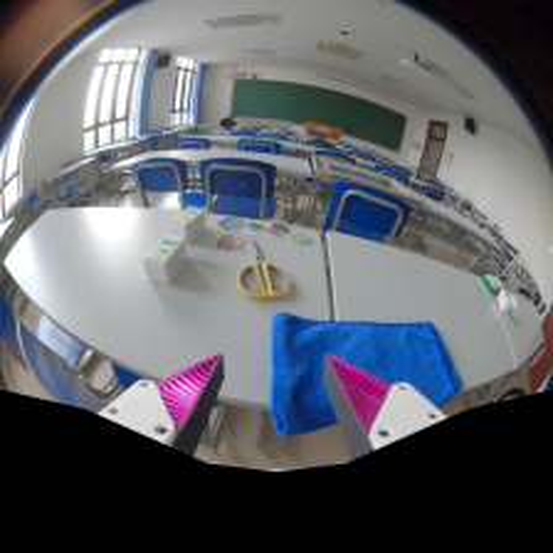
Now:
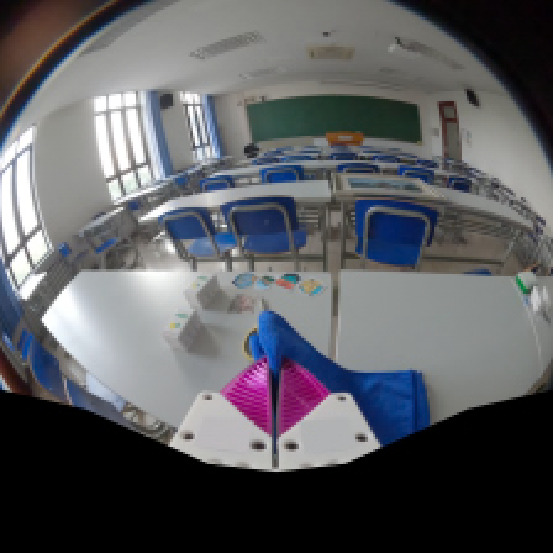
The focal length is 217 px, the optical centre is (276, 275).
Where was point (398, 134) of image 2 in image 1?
[378, 138]
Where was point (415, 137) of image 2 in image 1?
[395, 145]
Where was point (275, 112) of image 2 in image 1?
[262, 91]
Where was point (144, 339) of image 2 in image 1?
[115, 271]
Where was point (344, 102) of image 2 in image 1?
[333, 97]
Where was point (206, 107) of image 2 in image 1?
[196, 74]
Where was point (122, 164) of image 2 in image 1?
[102, 116]
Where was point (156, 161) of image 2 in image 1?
[134, 118]
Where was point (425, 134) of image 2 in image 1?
[405, 145]
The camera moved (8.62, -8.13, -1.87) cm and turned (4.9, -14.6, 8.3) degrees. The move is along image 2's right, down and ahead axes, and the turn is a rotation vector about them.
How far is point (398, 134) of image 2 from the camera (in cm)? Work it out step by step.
In image 1: (378, 138)
Lens distortion: too large to triangulate
Depth ≈ 479.8 cm
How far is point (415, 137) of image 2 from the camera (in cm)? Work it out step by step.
In image 1: (395, 145)
Lens distortion: too large to triangulate
Depth ≈ 464.8 cm
